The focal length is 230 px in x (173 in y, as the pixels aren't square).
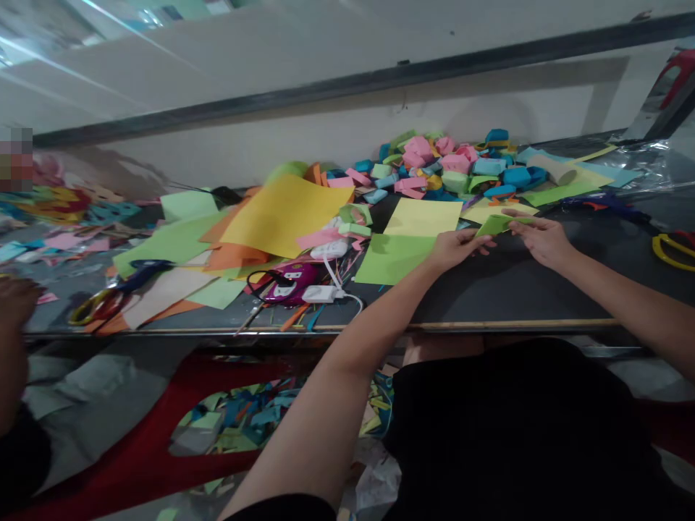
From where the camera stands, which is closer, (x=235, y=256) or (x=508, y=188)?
(x=508, y=188)

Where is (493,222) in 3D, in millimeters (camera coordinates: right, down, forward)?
(208, -76, 291)

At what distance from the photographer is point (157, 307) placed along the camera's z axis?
0.62 meters

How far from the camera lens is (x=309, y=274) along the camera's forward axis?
48.4cm

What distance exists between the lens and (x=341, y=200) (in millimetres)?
604

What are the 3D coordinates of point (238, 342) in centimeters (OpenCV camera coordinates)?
(-47.4, 50.7, 128.8)

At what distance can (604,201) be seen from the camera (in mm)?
309

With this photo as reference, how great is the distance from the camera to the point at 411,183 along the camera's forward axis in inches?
19.83

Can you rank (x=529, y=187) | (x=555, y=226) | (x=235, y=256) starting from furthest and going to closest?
(x=235, y=256)
(x=529, y=187)
(x=555, y=226)

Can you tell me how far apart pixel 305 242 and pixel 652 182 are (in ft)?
2.46

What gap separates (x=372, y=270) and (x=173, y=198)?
2.441ft

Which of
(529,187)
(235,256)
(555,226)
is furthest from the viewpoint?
(235,256)

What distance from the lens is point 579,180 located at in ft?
1.30

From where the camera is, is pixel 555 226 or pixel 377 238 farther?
pixel 377 238

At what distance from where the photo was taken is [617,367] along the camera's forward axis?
0.57 m

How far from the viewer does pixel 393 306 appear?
315 millimetres

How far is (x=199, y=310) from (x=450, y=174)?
0.64m

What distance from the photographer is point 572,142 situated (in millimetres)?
478

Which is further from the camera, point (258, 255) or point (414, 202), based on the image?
point (258, 255)

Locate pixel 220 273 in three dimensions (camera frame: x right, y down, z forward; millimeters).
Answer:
(-264, 38, 627)

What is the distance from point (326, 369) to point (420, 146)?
0.60 m

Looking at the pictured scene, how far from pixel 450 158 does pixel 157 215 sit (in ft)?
3.24

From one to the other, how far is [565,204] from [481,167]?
207mm
